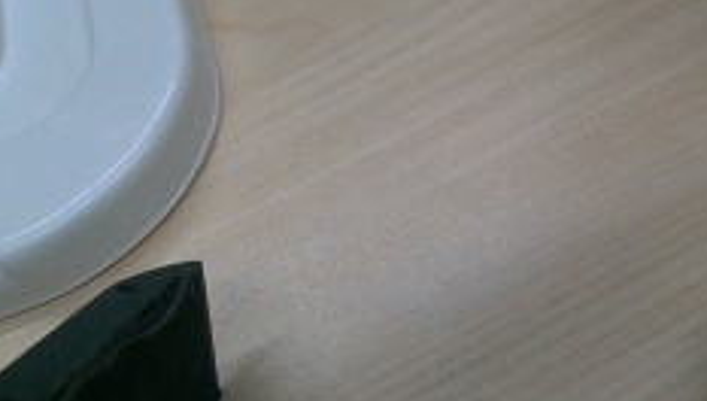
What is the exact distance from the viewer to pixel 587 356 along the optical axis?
9.8cm

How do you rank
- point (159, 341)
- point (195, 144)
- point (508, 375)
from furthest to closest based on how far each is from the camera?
point (195, 144)
point (508, 375)
point (159, 341)

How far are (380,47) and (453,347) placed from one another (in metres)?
0.07

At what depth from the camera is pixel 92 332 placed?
0.243 feet

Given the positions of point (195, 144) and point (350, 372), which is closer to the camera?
point (350, 372)

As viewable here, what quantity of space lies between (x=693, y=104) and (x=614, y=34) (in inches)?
0.88

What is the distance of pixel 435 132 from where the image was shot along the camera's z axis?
12.5 cm

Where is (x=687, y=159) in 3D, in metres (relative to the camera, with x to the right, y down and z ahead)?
(0.061, -0.008, 0.114)

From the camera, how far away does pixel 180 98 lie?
121mm

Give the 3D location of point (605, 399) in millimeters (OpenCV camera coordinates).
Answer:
(38, 30, 94)

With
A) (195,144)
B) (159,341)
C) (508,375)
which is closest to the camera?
(159,341)

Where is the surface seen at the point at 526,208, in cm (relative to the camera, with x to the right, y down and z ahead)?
(3.0, 0.1, 11.3)

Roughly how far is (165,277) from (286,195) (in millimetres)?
37

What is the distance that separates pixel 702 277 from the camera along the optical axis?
0.10 meters

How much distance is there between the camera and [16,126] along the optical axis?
0.13 metres

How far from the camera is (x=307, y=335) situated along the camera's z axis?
0.11 metres

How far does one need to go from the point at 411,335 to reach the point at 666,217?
4.9 centimetres

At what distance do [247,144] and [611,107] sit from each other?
6.9 cm

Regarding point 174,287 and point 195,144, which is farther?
point 195,144

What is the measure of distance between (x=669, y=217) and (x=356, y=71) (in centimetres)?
6.6

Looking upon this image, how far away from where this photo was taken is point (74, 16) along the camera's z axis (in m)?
0.14

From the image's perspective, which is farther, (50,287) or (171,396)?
(50,287)

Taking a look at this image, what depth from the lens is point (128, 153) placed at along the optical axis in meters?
0.11
